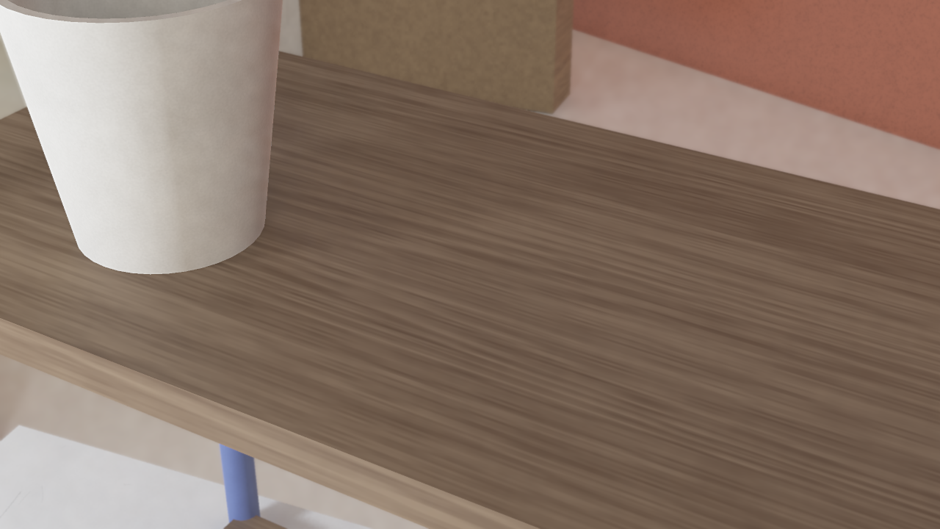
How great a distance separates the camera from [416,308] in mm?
375

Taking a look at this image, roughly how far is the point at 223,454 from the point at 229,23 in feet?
1.147

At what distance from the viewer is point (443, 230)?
413 mm

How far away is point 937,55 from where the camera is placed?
246.6cm

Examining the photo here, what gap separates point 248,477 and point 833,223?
355mm

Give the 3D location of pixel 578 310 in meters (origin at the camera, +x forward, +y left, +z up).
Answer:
(0.374, -0.030, -0.013)

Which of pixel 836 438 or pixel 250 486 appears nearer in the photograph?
pixel 836 438

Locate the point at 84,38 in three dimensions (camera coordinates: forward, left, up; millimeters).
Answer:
(343, 97, 57)

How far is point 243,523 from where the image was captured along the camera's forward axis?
67.9 cm

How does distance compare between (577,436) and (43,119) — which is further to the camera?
(43,119)

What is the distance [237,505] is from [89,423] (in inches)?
48.35

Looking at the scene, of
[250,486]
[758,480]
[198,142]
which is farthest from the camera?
[250,486]

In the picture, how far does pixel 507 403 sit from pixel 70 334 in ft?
0.395

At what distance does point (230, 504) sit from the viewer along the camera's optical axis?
67.8 cm

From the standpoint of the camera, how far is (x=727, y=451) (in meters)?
0.322

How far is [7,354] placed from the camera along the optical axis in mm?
378

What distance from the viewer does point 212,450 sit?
1784 mm

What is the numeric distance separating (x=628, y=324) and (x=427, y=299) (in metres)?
0.056

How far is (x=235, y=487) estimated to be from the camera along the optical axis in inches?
26.37

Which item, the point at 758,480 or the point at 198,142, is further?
the point at 198,142

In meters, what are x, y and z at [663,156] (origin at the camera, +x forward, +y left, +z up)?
(0.455, -0.065, 0.036)

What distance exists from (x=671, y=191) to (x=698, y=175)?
0.049 feet

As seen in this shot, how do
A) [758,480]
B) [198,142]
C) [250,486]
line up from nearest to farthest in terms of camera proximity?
[758,480], [198,142], [250,486]
